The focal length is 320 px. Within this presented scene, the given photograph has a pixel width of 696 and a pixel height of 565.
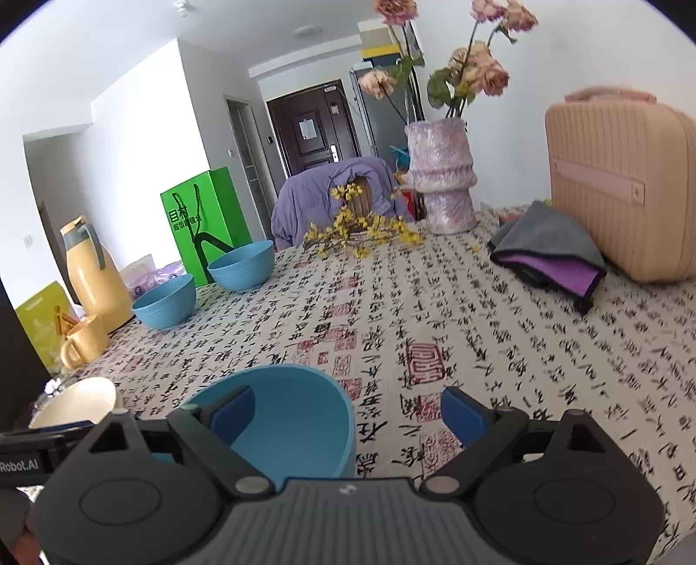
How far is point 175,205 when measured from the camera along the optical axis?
691 millimetres

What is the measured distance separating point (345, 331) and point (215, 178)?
1.739 ft

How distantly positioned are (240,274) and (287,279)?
3.84 inches

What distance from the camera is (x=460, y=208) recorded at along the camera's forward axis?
2.011ft

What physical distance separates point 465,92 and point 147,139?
10.771ft

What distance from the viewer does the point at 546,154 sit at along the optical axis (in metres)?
0.695

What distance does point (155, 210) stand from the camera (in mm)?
2803

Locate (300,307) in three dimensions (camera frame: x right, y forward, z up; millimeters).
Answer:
(-77, 503, 9)

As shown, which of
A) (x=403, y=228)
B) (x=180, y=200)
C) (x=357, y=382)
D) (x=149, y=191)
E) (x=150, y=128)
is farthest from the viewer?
(x=149, y=191)

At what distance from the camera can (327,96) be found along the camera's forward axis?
4078 mm

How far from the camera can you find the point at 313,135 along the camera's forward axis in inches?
173.79

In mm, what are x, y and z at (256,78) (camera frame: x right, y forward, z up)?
(-1399, 3789, 3550)

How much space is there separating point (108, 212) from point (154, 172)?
87.0cm

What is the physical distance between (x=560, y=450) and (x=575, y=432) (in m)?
0.018

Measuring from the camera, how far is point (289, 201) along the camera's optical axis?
1320 mm

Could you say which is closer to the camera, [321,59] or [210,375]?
[210,375]

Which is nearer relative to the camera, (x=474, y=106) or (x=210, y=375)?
(x=210, y=375)

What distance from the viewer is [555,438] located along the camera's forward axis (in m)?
0.067

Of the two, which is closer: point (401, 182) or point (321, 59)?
point (401, 182)

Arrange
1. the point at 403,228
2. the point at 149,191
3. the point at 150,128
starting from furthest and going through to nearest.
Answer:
the point at 149,191 → the point at 150,128 → the point at 403,228

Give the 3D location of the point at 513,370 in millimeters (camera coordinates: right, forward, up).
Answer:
(150, 267, -52)

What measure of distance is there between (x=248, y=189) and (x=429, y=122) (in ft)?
10.998

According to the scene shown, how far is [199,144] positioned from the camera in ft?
8.148
